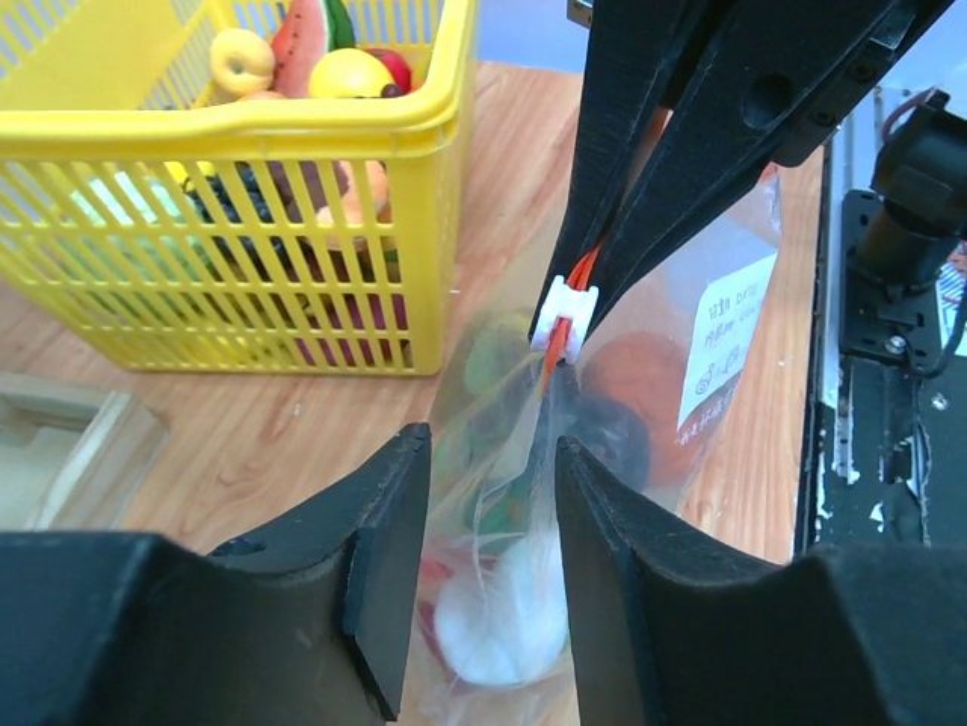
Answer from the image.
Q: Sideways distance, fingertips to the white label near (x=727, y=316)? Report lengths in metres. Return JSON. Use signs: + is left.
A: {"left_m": -0.087}
